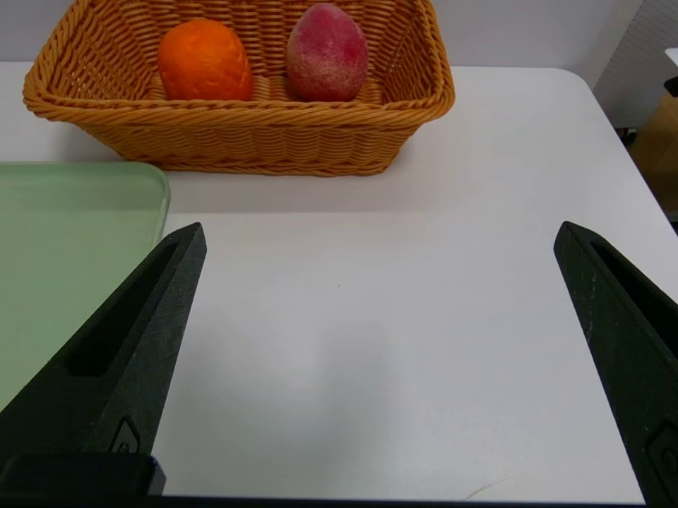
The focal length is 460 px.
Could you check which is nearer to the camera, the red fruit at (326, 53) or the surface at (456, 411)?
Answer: surface at (456, 411)
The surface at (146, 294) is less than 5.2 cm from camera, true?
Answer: No.
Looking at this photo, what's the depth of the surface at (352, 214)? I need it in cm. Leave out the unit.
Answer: 36.9
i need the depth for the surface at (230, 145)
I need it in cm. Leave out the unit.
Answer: 34.9
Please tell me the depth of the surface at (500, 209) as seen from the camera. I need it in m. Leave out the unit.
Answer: 0.381
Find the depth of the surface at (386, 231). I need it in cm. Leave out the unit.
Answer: 35.9
